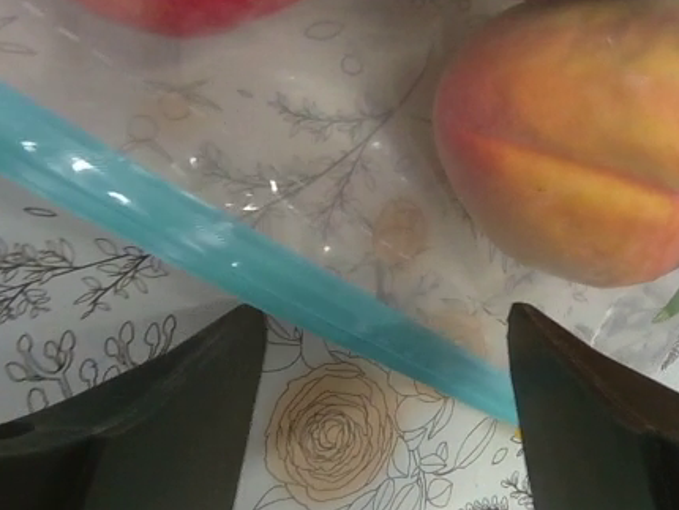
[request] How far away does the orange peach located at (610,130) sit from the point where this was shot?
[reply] 11.9 centimetres.
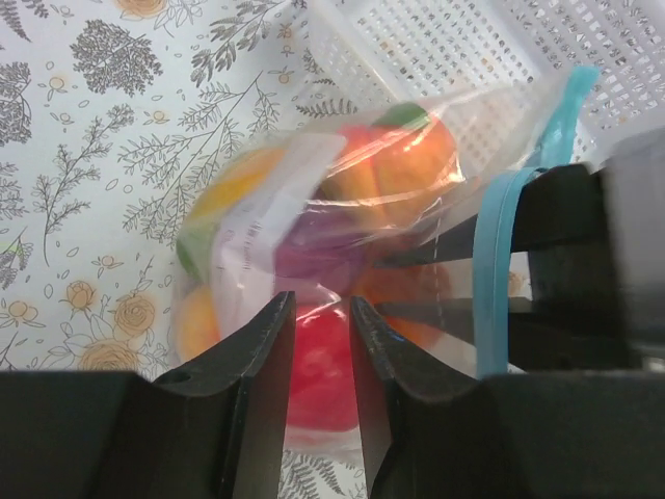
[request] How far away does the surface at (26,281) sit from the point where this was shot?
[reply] 27.8 centimetres.
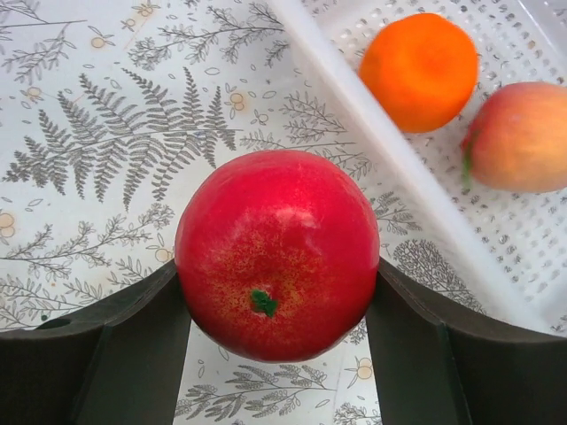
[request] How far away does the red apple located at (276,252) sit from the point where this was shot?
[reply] 10.2 centimetres.
